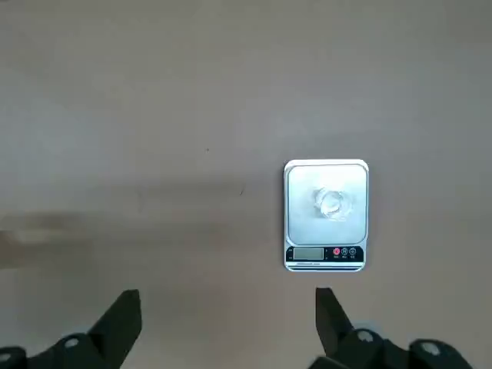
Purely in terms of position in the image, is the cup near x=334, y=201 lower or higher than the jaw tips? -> higher
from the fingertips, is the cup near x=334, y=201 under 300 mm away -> no
